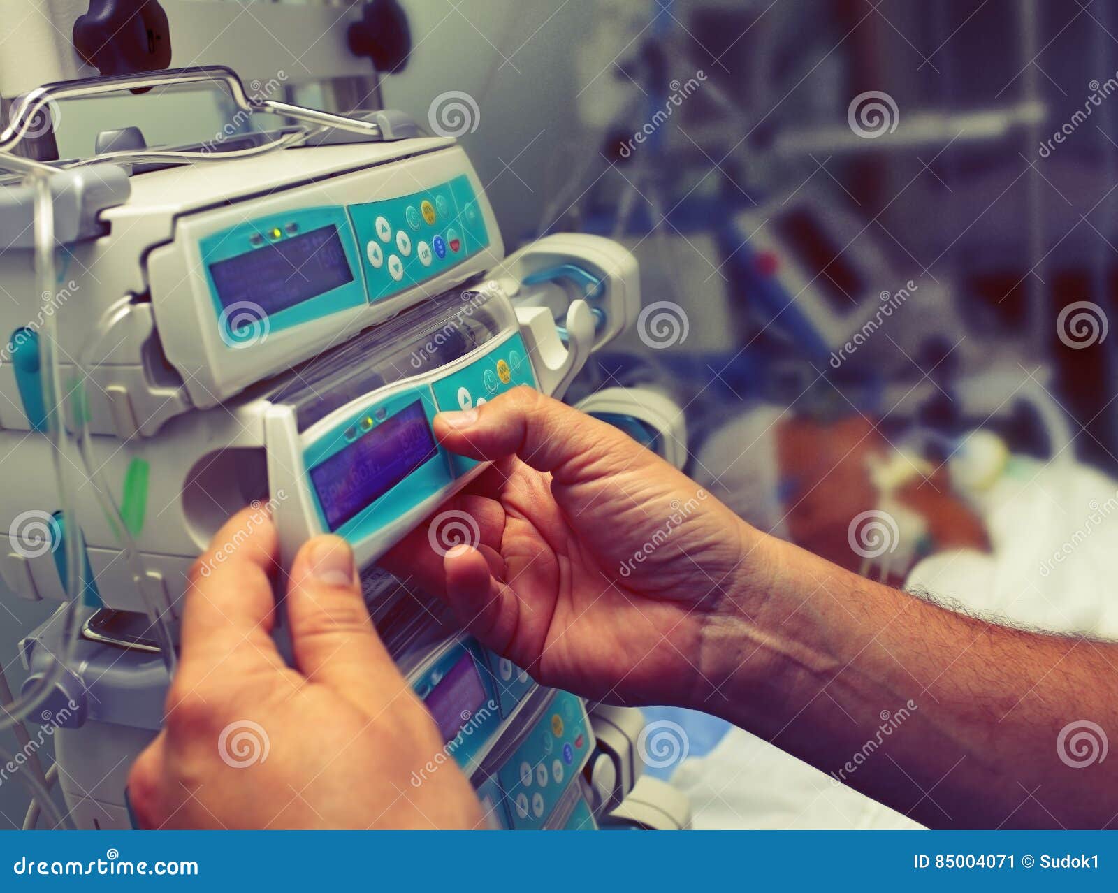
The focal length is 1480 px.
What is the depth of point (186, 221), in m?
0.553
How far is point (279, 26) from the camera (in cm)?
83.3
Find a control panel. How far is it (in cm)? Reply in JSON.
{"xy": [402, 445], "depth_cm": 62.1}
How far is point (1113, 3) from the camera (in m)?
0.895
